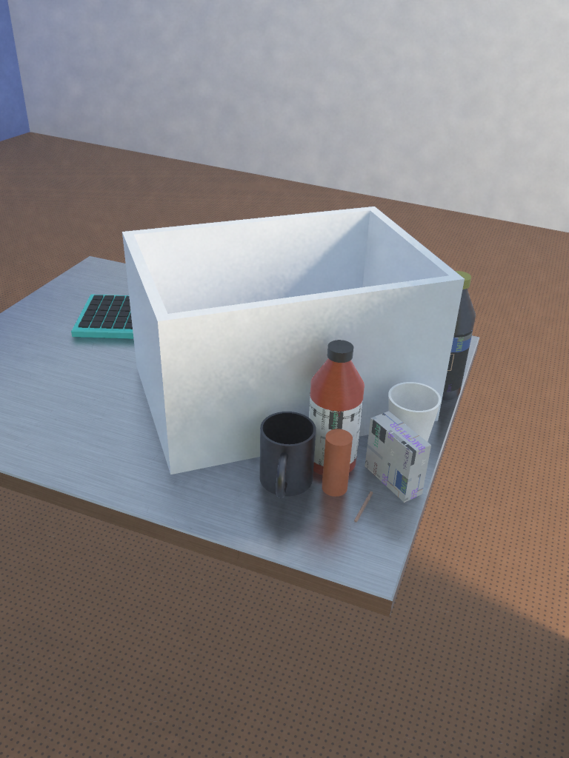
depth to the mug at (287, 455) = 0.813 m.
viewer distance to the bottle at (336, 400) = 0.820 m.
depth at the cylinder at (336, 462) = 0.827 m.
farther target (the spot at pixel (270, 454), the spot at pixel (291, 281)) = The spot at pixel (291, 281).
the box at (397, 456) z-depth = 0.834 m.
